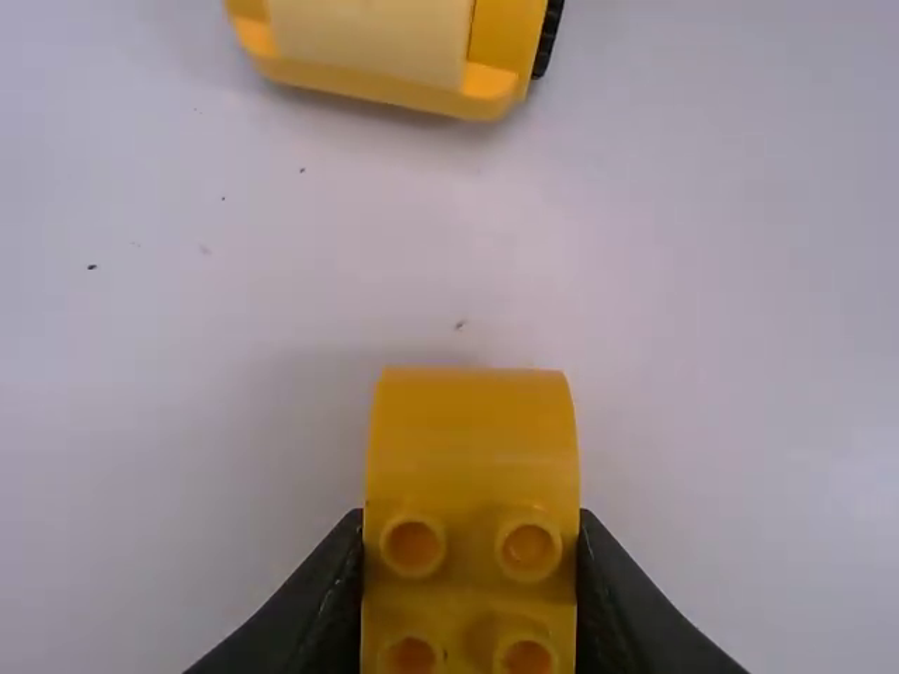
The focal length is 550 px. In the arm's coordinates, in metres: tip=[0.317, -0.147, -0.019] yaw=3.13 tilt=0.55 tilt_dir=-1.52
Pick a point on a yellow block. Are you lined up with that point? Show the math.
Yellow block: pixel (471, 452)
Where the gripper would land: (464, 541)
Gap right in the picture ≈ 0.002 m
Gap up in the picture ≈ 0.017 m
Picture right, in the arm's axes = (cos(yaw), sin(yaw)) = (cos(3.13), sin(3.13)) = (-1.000, 0.012)
Picture up, in the arm's axes = (-sin(yaw), cos(yaw)) = (-0.012, -1.000)
Move = gap right × picture right + gap up × picture up = 0.002 × (-1.000, 0.012) + 0.017 × (-0.012, -1.000) = (-0.002, -0.017) m
Goal = tip + move = (0.317, -0.147) + (-0.002, -0.017) = (0.315, -0.164) m
Distance to move = √((-0.002)² + (-0.017)²) = 0.017 m
Lined up (within 0.02 m)? 0.017 < 0.02, so yes
